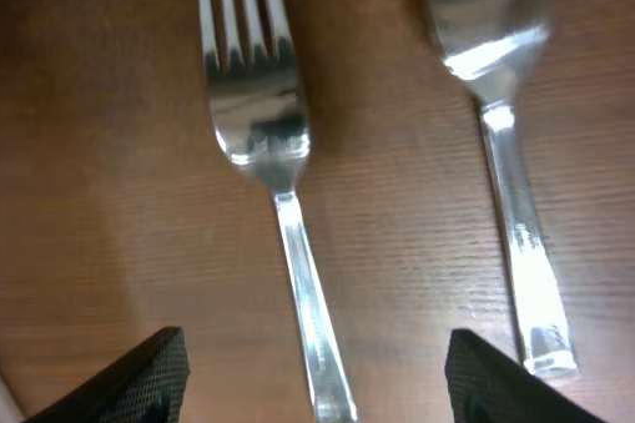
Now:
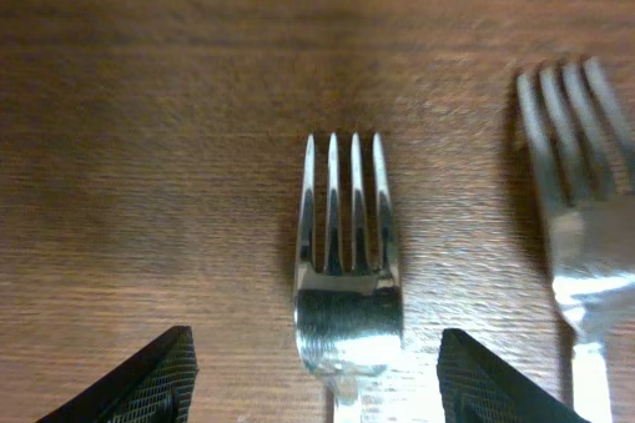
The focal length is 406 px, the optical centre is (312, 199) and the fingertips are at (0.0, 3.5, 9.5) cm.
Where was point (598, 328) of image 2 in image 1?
[501, 100]
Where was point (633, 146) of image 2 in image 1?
out of view
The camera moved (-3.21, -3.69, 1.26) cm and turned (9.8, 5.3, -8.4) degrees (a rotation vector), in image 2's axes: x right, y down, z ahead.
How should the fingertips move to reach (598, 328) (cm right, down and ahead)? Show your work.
Same point in image 1: (501, 100)
Lens distortion: small
With the camera's turn undone = (501, 100) rotated by (-9.8, -5.3, 8.4) degrees = (460, 198)
Shift in x = 460 − 598 = -138 px
Pixels from centre = 460 − 312 = 148 px
Depth = (focal length × move right − pixels from centre × move ahead) ÷ shift = (406 × (-3.21) − 148 × 1.26) ÷ (-138) = (-1303.26 − 186.48) ÷ (-138) = -1489.74 ÷ (-138) = 10.8 cm
Right of the camera = (x − centre x) × depth ÷ focal length = (598 − 312) × 10.8 ÷ 406 = 7.6 cm
Down from the camera = (y − centre y) × depth ÷ focal length = (328 − 199) × 10.8 ÷ 406 = 3.4 cm
Offset = (right, down, depth) − fingertips = (7.6, 3.4, 10.8) − (0.0, 3.5, 9.5) = (7.6, -0.1, 1.3) cm
Would closing now pinch that exact spot? no
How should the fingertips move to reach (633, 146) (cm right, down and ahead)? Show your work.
Same point in image 1: out of view, so can't triangulate
Depth by eye ≈ 9.5 cm
Right of the camera = (x − centre x) × depth ÷ focal length = (633 − 312) × 9.5 ÷ 406 = 7.5 cm
Down from the camera = (y − centre y) × depth ÷ focal length = (146 − 199) × 9.5 ÷ 406 = -1.2 cm
Offset = (right, down, depth) − fingertips = (7.5, -1.2, 9.5) − (0.0, 3.5, 9.5) = (7.5, -4.7, 0.0) cm
Would closing now pinch that exact spot? no
